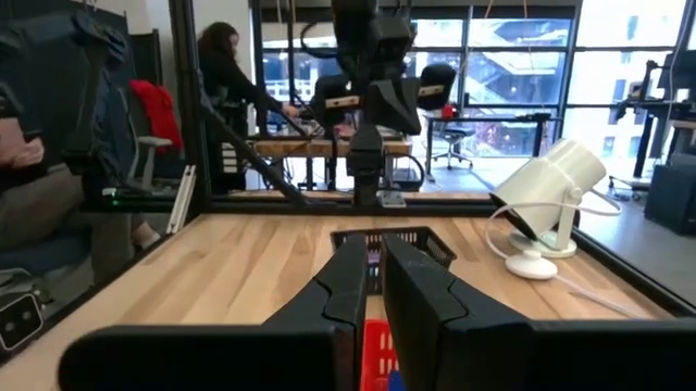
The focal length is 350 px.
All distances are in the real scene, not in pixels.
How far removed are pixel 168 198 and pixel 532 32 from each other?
445.3cm

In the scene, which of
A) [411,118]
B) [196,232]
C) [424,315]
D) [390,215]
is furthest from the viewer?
[390,215]

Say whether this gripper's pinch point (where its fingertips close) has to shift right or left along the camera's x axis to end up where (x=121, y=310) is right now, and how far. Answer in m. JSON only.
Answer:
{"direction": "left", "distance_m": 0.287}

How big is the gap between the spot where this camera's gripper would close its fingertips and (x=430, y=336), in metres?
0.04

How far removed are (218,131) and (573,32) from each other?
455.8 centimetres

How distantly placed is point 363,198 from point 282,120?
4.445ft

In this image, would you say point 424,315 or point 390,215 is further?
point 390,215

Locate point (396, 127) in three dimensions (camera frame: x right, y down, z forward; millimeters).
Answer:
(61, -79, 429)

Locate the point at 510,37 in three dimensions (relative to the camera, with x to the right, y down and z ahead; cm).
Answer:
(188.3, -178.0, 402.0)

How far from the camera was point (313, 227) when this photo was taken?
0.70 m

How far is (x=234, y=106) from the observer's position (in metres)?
1.88

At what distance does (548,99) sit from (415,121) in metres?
4.47

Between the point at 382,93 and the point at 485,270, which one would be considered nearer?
the point at 382,93

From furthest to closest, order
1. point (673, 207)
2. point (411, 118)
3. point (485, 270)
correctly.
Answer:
point (673, 207)
point (485, 270)
point (411, 118)

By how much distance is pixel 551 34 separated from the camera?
396.2cm

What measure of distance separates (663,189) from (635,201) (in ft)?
1.84

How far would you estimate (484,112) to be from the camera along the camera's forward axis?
4171 millimetres

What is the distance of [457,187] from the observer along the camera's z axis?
3.35 metres

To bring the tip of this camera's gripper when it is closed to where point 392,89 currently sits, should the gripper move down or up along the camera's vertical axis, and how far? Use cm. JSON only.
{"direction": "up", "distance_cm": 14.4}

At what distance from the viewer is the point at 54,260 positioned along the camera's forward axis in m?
1.33

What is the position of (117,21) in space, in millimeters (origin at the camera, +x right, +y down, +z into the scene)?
(-2034, -1533, 3123)

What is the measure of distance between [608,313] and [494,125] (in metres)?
4.03

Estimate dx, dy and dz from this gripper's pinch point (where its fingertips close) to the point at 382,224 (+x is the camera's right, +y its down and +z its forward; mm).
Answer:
(62, 45, 606)

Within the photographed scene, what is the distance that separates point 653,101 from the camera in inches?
125.72

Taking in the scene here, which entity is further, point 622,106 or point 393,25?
point 622,106

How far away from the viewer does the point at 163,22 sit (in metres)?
3.45

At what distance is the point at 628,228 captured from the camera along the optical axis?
281.1cm
